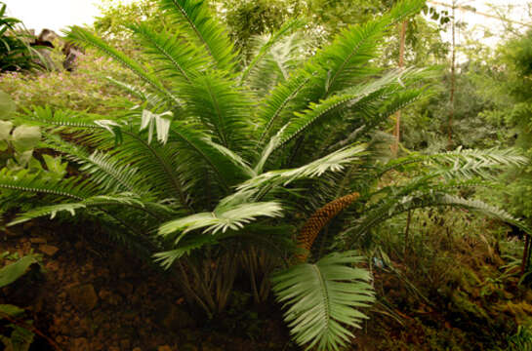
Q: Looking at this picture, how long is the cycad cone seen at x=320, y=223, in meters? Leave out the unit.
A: 0.42
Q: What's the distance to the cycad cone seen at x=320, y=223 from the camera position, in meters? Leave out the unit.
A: 1.97
